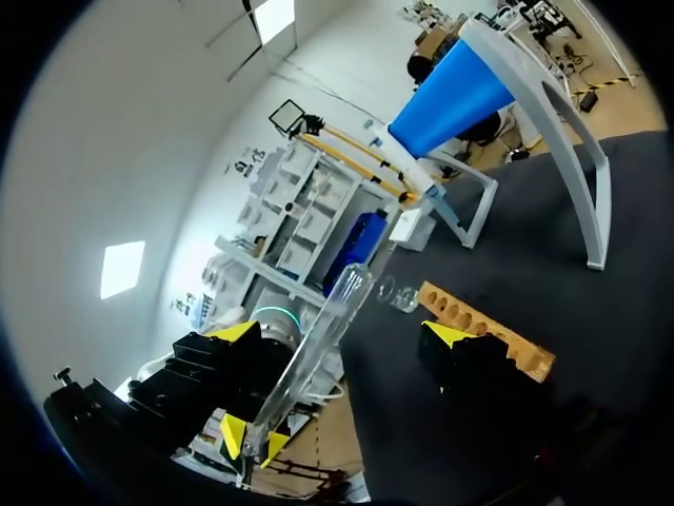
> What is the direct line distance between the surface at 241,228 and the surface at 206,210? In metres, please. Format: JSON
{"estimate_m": 0.5}
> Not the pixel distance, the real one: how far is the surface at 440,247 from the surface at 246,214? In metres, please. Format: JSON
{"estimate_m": 1.8}
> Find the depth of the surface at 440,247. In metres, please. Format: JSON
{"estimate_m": 0.5}
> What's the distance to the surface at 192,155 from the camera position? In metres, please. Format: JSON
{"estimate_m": 1.9}
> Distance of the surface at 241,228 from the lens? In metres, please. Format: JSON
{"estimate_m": 2.3}
